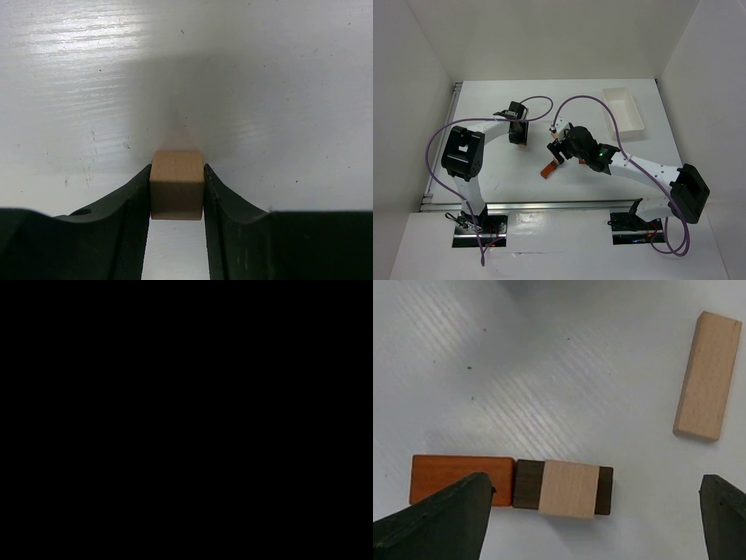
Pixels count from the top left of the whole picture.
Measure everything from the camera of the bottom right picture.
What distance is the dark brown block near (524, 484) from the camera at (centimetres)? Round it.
I'd say 27 cm.
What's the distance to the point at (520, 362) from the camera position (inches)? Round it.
Approximately 12 in.
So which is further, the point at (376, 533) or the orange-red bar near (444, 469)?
The orange-red bar near (444, 469) is the farther one.
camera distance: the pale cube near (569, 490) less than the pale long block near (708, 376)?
Yes
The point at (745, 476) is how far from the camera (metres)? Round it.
Its depth is about 0.30 m.
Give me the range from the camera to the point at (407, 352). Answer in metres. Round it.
Close to 0.31 m.
